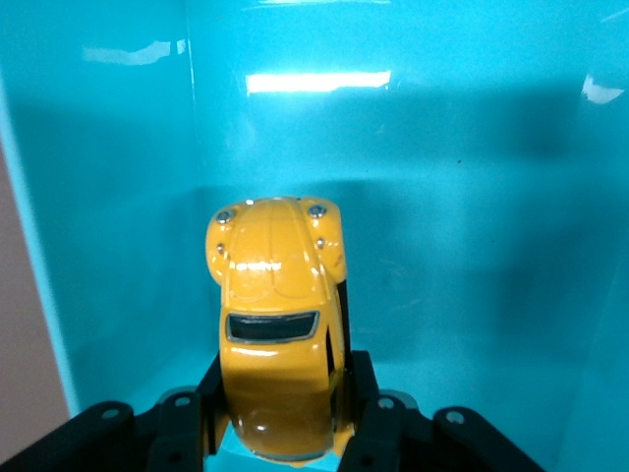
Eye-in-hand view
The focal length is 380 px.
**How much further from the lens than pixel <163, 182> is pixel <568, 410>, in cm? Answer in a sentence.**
That's about 4.3 cm.

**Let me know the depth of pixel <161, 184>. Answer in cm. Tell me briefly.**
Looks like 17.6 cm.

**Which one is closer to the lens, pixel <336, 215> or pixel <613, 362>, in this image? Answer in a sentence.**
Pixel <336, 215> is the nearer one.

